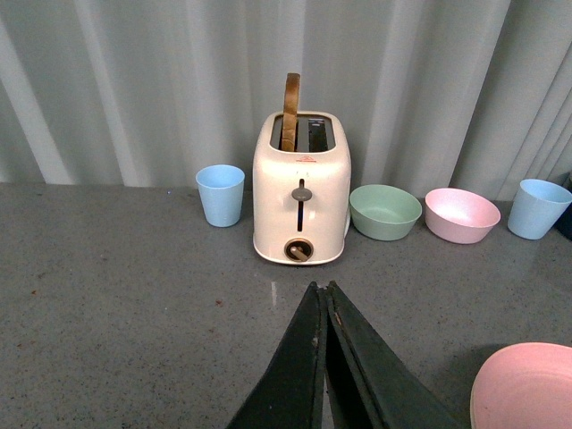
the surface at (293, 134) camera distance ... 19.1 inches
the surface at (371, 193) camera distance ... 25.4 inches
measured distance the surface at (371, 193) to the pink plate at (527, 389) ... 14.6 inches
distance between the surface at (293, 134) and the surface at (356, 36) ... 8.4 inches
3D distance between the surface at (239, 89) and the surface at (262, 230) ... 10.8 inches
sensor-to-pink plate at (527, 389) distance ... 14.4 inches
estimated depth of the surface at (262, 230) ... 19.4 inches
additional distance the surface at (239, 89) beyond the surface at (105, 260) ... 3.7 inches
